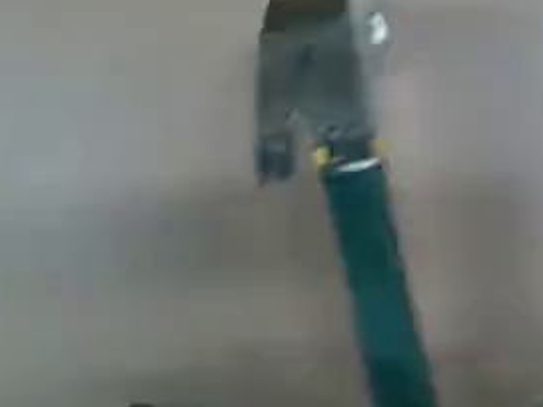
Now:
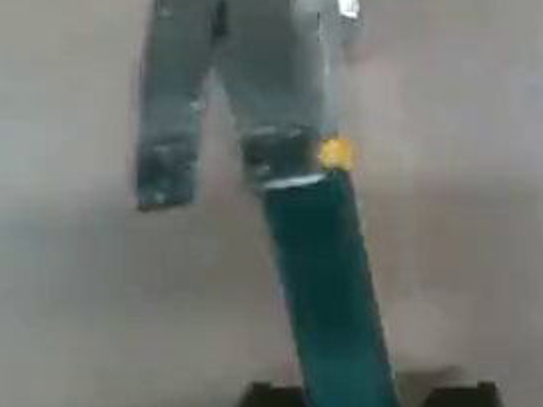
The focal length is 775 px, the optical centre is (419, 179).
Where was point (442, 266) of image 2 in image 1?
[452, 231]
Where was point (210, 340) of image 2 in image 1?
[274, 288]
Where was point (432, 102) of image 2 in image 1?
[445, 105]
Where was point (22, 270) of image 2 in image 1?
[129, 234]
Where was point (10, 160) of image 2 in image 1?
[120, 149]
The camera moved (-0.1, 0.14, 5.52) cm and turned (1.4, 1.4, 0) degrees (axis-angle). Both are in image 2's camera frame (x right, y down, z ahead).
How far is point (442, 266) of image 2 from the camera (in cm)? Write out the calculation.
Match in image 1: (452, 231)
Lens distortion: small
Corrected for the turn = (452, 231) rotated by (-1.4, -1.4, 0) degrees = (433, 250)
Disparity in y = 250 - 266 = -16 px
Pixels from centre = 250 - 179 = 71 px
Depth = (focal length · move down - pixels from centre · move ahead) / disparity = (775 · 0.14 - 71 · 5.52) / (-16) = (108.5 - 391.92) / (-16) = -283.42 / (-16) = 17.7 cm
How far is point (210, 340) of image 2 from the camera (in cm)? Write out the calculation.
Match in image 1: (274, 288)
Lens distortion: small
Corrected for the turn = (274, 288) rotated by (-1.4, -1.4, 0) degrees = (254, 308)
Disparity in x = 254 - 210 = 44 px
Pixels from centre = 254 - 419 = -165 px
Depth = (focal length · move right - pixels from centre · move ahead) / disparity = (775 · (-0.1) - (-165) · 5.52) / 44 = (-77.5 - (-910.8)) / 44 = 833.3 / 44 = 18.9 cm
